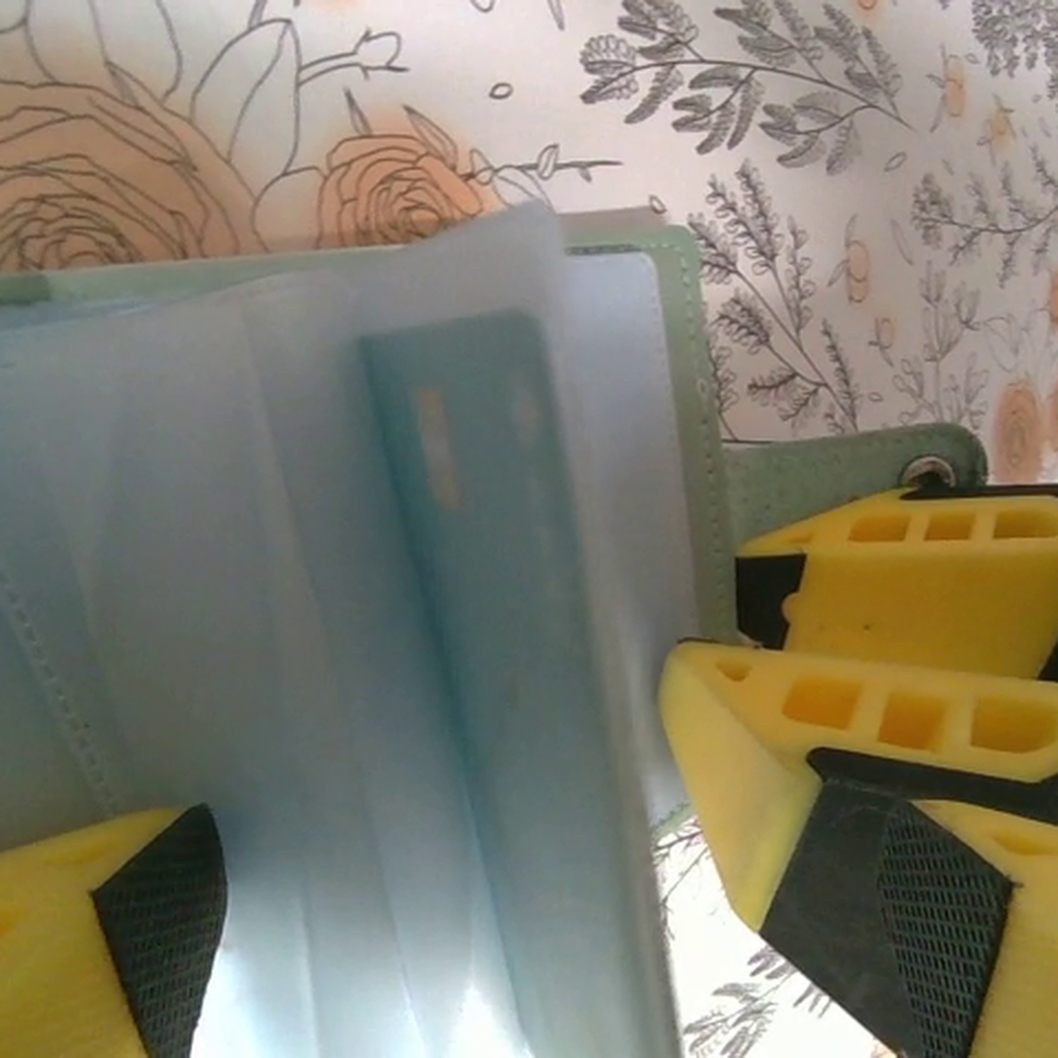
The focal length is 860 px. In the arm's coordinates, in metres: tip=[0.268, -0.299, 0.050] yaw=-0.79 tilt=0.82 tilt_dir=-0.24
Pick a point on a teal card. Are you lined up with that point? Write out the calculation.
Teal card: at (483, 662)
Going straight down, the gripper lands at: (398, 777)
Error right in the image ≈ 0.010 m
Error up in the image ≈ 0.016 m
Image right, in the arm's axes = (cos(yaw), sin(yaw)) = (cos(-0.79), sin(-0.79)) = (0.704, -0.710)
Image up, in the arm's axes = (-sin(yaw), cos(yaw)) = (0.710, 0.704)
Move = error right × image right + error up × image up = 0.010 × (0.704, -0.710) + 0.016 × (0.710, 0.704) = (0.018, 0.004) m
Target = tip + move = (0.268, -0.299) + (0.018, 0.004) = (0.286, -0.295) m
Distance to move = √(0.018² + 0.004²) = 0.018 m
Lined up (within 0.02 m)? 0.018 < 0.02, so yes
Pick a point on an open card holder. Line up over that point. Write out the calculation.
Open card holder: at (697, 419)
Going straight down, the gripper lands at: (398, 777)
Error right in the image ≈ 0.062 m
Error up in the image ≈ 0.050 m
Image right, in the arm's axes = (cos(yaw), sin(yaw)) = (cos(-0.79), sin(-0.79)) = (0.704, -0.710)
Image up, in the arm's axes = (-sin(yaw), cos(yaw)) = (0.710, 0.704)
Move = error right × image right + error up × image up = 0.062 × (0.704, -0.710) + 0.050 × (0.710, 0.704) = (0.079, -0.009) m
Target = tip + move = (0.268, -0.299) + (0.079, -0.009) = (0.347, -0.308) m
Distance to move = √(0.079² + (-0.009)²) = 0.080 m
Lined up before moving (within 0.02 m)? 0.080 ≥ 0.02, so no
